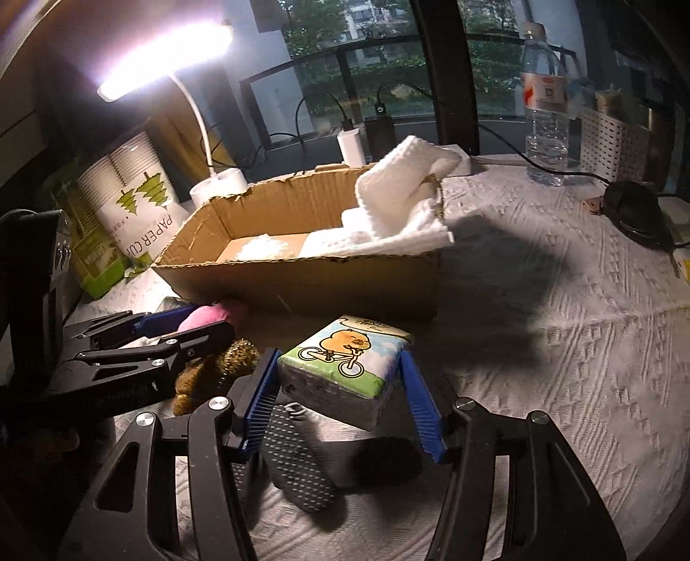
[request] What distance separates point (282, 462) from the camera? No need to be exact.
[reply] 4 in
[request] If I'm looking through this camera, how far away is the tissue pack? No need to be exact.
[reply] 4 in
